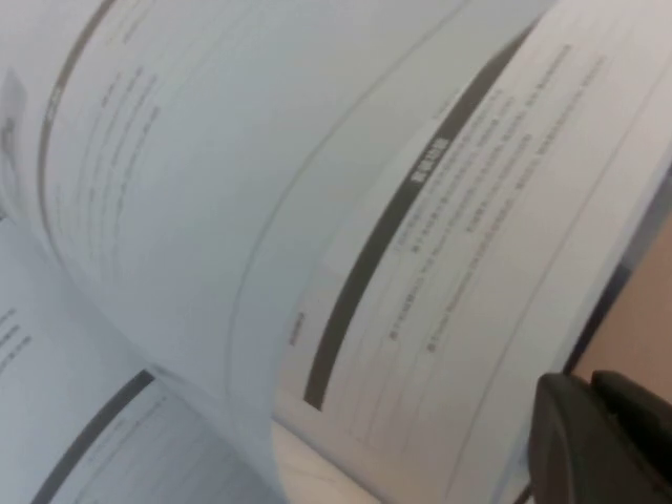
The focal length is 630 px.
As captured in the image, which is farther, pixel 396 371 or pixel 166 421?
pixel 166 421

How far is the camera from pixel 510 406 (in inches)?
6.86

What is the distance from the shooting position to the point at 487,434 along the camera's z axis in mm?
174

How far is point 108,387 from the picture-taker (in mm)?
246

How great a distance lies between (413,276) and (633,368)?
0.066 m

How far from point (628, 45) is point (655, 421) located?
0.537 ft

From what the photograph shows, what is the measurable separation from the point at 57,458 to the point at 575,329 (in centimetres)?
18.4

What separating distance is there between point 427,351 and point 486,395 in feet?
0.069

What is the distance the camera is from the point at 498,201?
0.197 metres

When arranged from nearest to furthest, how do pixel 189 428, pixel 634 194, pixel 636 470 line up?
pixel 636 470 < pixel 634 194 < pixel 189 428

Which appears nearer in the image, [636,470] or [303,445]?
[636,470]

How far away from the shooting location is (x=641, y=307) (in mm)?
179

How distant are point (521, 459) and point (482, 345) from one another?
0.104 feet

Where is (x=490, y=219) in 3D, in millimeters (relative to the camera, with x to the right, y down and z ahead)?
(49, -13, 195)

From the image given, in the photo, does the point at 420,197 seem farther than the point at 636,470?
Yes

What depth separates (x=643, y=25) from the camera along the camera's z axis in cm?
21.6

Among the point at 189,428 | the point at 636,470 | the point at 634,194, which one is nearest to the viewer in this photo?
the point at 636,470

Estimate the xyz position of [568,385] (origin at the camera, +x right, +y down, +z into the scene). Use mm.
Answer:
(38, 20, 104)

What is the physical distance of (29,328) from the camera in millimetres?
280

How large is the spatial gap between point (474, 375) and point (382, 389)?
2.8cm

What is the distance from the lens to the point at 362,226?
0.696 feet

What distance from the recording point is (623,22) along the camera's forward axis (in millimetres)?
220

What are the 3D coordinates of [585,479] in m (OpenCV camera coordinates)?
(0.031, 0.027, 0.078)
